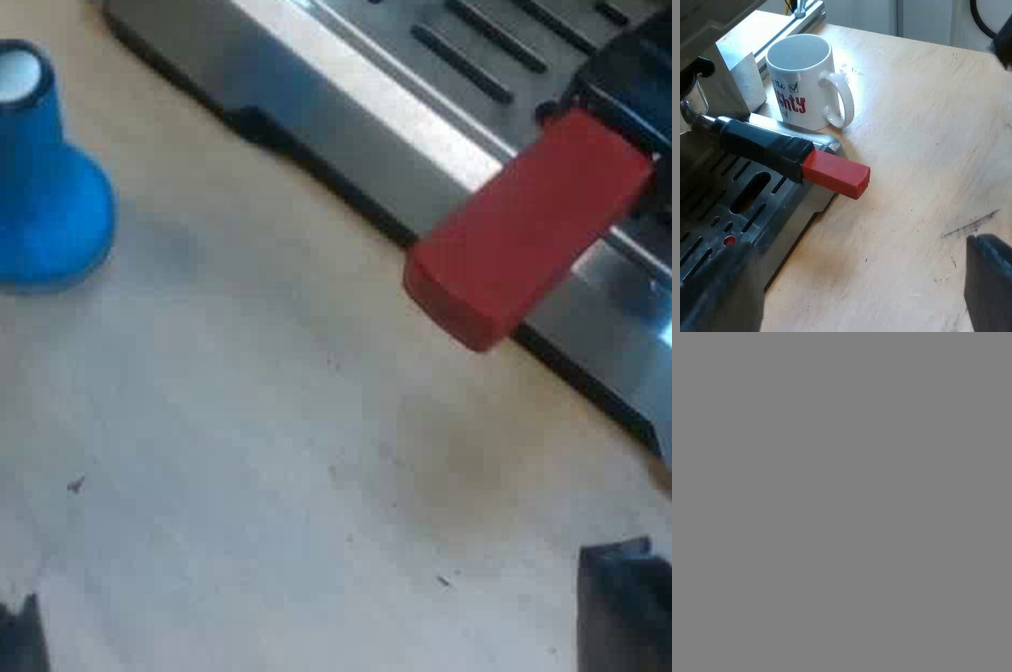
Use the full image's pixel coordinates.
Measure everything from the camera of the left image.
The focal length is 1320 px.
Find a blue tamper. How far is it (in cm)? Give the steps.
Location: (24, 178)
Edge pixels: (28, 41), (28, 291)
Size in the image = 291 − 41 = 250 px
Actual size ≈ 7.4 cm
Distance = focal length × actual size / size in the image = 1320 × 7.4 / 250 = 39.1 cm
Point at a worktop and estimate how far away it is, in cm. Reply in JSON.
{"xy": [215, 482], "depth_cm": 37.1}
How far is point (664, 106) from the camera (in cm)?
24.1
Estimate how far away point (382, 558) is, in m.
0.364
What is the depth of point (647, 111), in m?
0.240
